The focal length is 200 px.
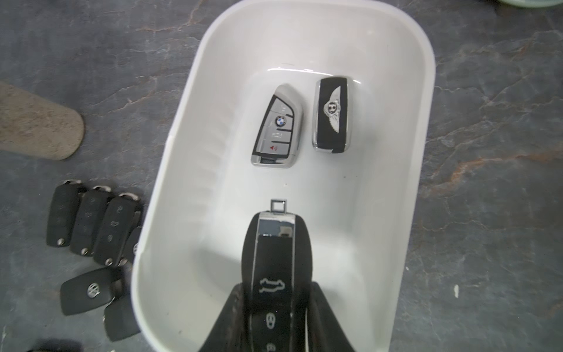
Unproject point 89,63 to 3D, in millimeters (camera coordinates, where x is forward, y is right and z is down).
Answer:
(262, -248, -138)

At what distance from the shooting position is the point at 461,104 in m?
0.17

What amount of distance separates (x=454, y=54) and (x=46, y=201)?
47.0cm

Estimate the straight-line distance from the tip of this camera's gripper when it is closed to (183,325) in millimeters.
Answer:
87

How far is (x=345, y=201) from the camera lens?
17.4 centimetres

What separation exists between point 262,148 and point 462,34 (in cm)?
21.2

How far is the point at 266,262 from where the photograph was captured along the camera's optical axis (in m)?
0.08

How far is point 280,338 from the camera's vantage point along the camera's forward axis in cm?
7.8

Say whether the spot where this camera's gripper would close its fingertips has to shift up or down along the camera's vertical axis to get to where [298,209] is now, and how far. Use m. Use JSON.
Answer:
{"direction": "up", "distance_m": 0.021}

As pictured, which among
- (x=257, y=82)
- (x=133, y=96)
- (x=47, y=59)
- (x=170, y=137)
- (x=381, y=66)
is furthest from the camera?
(x=47, y=59)

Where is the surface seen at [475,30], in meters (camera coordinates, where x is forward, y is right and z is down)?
(0.182, 0.185, -0.124)

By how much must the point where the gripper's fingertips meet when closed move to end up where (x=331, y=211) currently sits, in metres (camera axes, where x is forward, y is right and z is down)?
(0.080, 0.049, -0.020)

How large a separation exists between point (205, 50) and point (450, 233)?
24.1 cm

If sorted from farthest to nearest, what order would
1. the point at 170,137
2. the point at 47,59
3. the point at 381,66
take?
the point at 47,59
the point at 381,66
the point at 170,137

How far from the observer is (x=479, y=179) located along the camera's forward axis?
0.16 meters

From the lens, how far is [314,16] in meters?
0.17

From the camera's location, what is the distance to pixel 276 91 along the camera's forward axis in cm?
19.2

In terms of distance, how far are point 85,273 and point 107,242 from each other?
1.55 inches

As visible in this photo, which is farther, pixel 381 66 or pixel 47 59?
pixel 47 59

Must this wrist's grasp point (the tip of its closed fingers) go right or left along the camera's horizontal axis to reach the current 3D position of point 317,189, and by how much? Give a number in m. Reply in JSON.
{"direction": "right", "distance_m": 0.038}

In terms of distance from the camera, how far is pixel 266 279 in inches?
3.21

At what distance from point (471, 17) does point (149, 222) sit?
32.3 cm

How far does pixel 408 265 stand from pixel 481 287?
0.05 meters

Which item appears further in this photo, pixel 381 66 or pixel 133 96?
pixel 133 96

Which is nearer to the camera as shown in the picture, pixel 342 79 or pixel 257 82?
pixel 342 79

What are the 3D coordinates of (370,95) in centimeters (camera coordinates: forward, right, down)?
(18.3, 8.9, -6.9)

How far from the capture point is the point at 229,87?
0.19 metres
